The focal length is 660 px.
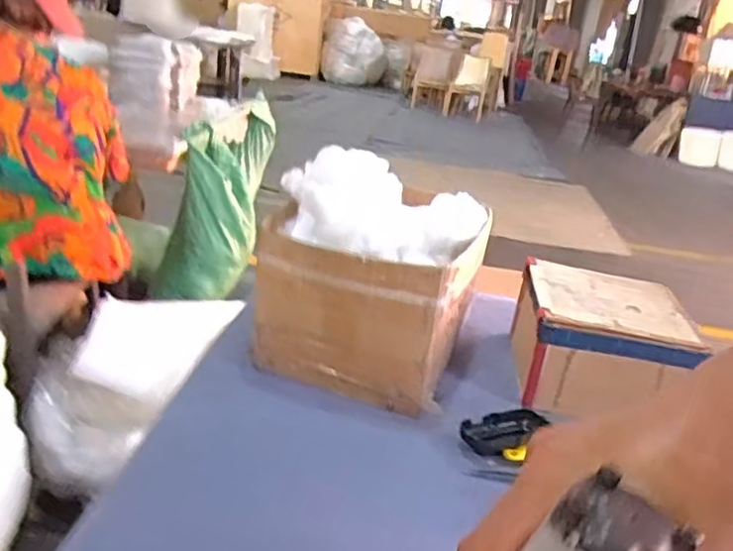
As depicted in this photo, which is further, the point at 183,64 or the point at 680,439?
the point at 183,64

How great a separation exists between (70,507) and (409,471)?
1178 mm

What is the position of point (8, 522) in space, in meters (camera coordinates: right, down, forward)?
(-0.708, 0.489, 1.310)

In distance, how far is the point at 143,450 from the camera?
2.216ft

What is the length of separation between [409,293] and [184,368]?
1.066 meters

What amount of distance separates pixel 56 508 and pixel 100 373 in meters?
0.335

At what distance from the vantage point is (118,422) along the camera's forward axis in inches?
60.08

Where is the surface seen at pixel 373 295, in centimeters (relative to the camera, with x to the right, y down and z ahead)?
(0.8, 2.3, 75.6)

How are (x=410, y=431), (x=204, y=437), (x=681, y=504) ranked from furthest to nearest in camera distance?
(x=410, y=431) > (x=204, y=437) > (x=681, y=504)

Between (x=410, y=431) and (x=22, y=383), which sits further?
(x=22, y=383)

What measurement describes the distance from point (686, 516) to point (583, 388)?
0.620 metres

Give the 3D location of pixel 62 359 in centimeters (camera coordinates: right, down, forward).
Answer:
(-77.1, 21.2, 168.1)

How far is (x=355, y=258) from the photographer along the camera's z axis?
754 millimetres

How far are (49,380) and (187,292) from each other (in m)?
0.789

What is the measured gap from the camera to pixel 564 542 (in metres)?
0.215

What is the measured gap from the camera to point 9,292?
1.511m

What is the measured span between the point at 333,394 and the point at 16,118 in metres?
1.156

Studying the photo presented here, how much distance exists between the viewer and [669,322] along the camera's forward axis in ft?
2.833

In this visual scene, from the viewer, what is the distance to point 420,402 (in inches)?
31.34

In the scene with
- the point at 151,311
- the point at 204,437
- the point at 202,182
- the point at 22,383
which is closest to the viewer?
the point at 204,437

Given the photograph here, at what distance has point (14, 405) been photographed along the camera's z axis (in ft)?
4.507

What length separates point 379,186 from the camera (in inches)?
34.94
